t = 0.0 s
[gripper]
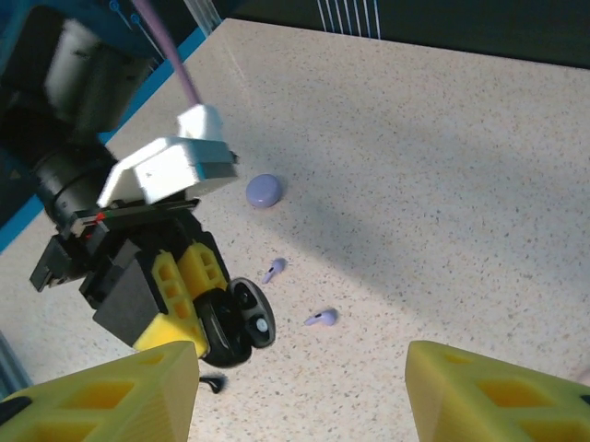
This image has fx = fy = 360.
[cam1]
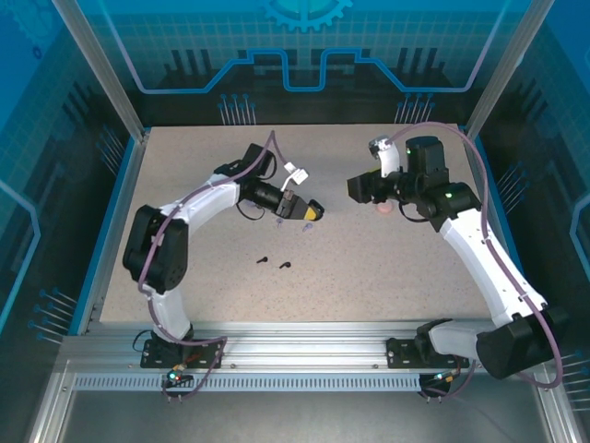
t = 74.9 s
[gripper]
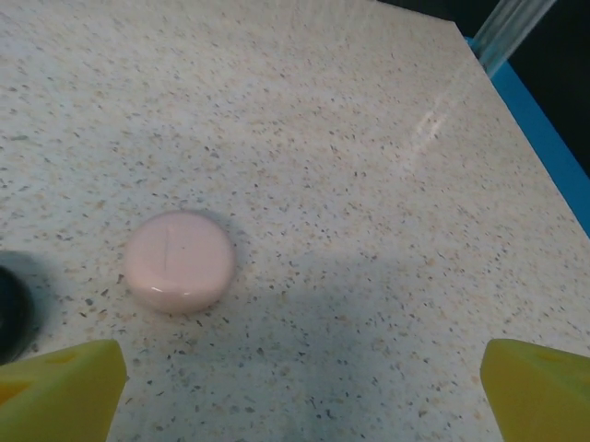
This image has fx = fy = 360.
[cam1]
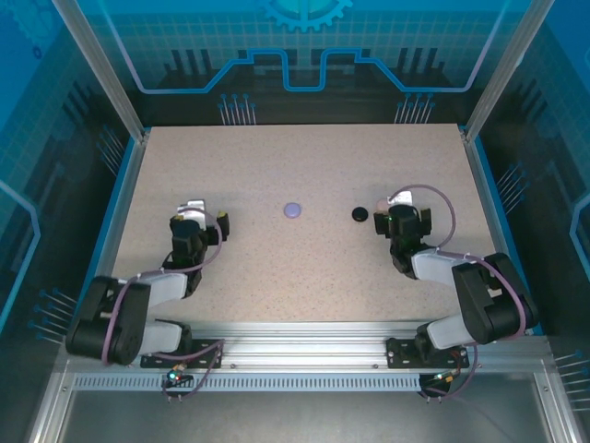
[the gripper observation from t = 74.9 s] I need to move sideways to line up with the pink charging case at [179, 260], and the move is 5 centimeters left.
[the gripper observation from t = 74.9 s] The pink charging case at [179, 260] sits 16 centimeters from the camera.
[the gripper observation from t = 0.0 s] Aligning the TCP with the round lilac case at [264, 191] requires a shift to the left.
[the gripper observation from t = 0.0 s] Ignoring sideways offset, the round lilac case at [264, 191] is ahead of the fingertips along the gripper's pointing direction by 38 centimeters.
